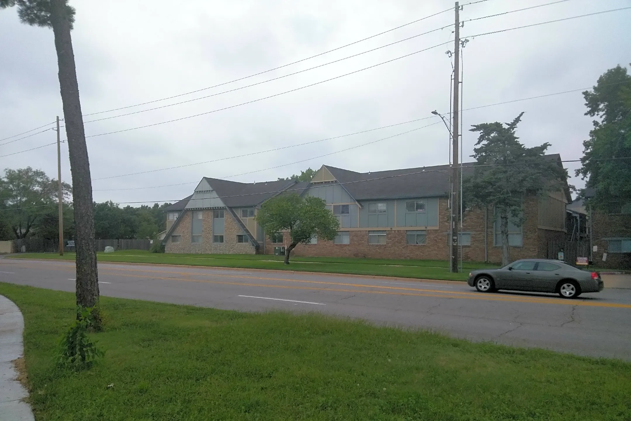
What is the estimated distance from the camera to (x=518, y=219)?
3406 centimetres

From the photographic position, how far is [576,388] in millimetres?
5590

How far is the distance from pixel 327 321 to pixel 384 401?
4.16 metres

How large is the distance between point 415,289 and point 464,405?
519 inches

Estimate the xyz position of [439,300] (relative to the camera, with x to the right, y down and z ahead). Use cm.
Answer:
(376, 272, 1499)

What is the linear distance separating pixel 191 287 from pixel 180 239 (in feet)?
130

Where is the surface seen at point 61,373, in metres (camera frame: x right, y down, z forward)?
(-3.28, 2.10, 6.39)

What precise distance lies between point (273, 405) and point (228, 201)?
5036 cm

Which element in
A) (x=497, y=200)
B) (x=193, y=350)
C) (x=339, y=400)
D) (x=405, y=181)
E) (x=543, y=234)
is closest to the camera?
(x=339, y=400)

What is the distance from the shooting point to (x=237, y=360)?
6.70 meters

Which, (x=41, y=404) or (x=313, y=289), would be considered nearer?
(x=41, y=404)

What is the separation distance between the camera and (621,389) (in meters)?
5.53

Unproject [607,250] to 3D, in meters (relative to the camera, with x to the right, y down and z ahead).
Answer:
(22.38, 3.08, 37.84)

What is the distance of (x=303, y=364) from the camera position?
6512 mm

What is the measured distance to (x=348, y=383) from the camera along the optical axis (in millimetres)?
5738

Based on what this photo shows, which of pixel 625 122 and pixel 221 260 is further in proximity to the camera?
pixel 221 260

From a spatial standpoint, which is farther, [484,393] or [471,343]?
[471,343]

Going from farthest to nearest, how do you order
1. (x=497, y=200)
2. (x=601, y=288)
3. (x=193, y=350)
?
(x=497, y=200)
(x=601, y=288)
(x=193, y=350)

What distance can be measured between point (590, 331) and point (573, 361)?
12.5 feet

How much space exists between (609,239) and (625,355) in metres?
34.6

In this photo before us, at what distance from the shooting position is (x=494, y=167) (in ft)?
103

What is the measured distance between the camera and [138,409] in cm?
507

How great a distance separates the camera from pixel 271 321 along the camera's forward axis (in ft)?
30.7
